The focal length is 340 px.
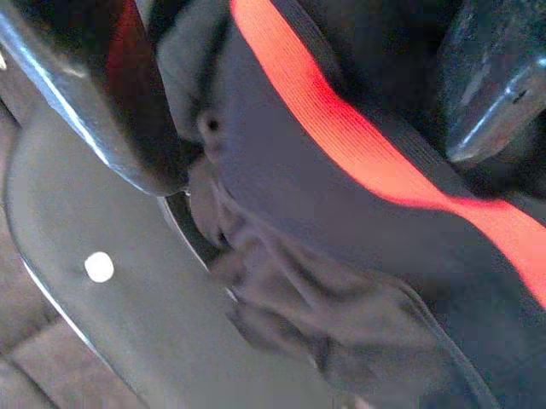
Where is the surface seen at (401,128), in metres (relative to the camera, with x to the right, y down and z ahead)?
(0.032, -0.020, 0.085)

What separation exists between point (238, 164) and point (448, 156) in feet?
0.214

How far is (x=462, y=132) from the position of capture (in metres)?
0.075

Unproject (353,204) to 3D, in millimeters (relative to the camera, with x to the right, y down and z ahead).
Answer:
(26, -2, 112)

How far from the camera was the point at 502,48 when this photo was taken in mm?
60

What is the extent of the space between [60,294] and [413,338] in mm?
275

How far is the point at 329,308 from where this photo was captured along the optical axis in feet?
0.464

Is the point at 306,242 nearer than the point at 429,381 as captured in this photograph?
Yes

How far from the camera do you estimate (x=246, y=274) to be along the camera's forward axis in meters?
0.190

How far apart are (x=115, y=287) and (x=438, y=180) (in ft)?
0.893

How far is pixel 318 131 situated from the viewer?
101 millimetres

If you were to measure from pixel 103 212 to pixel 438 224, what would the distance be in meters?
0.262

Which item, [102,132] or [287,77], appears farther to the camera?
[287,77]

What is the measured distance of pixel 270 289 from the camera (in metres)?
0.176

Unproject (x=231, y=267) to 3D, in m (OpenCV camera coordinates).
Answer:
(-0.028, 0.040, 0.232)

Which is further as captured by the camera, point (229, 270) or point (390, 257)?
point (229, 270)

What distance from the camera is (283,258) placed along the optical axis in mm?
139

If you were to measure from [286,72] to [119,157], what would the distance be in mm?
56

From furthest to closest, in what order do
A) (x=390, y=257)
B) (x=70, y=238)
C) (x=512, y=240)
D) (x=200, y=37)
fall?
(x=70, y=238), (x=200, y=37), (x=390, y=257), (x=512, y=240)

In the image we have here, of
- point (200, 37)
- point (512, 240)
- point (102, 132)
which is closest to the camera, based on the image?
point (102, 132)

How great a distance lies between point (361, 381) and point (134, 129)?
0.523 feet

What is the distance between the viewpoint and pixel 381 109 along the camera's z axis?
8.9 cm

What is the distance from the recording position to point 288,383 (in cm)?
31.4
